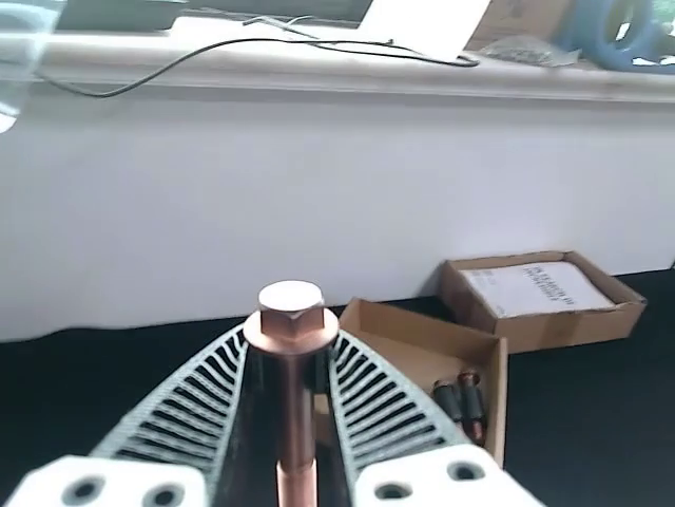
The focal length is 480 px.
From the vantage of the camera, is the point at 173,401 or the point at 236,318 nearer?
the point at 173,401

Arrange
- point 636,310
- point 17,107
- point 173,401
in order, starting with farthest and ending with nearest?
point 636,310 → point 17,107 → point 173,401

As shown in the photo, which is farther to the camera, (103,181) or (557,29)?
(557,29)

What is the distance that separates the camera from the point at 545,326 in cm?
52.5

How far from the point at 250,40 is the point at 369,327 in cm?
30.6

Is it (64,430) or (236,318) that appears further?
(236,318)

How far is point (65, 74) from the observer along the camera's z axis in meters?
0.348

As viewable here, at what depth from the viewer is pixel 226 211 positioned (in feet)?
1.456

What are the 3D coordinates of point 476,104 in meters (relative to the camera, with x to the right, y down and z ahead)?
(0.140, -0.136, 0.456)

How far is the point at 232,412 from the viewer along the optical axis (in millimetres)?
93

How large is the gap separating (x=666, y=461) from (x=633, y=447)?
28mm

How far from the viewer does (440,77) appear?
16.01 inches

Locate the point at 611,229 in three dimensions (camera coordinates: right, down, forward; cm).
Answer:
(36.1, -2.3, 61.4)

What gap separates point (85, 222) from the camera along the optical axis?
0.409 m

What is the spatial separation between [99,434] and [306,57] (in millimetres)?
327

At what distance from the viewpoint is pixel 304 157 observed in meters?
0.438

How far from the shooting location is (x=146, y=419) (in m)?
0.088

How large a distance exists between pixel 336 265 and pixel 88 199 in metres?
0.246

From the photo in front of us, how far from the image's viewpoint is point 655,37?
48.8 cm

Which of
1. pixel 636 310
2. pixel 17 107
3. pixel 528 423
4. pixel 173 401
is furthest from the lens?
pixel 636 310

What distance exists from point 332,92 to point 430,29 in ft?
0.356

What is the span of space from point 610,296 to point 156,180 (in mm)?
534

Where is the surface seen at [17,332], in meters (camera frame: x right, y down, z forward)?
(-0.285, 0.077, 0.439)
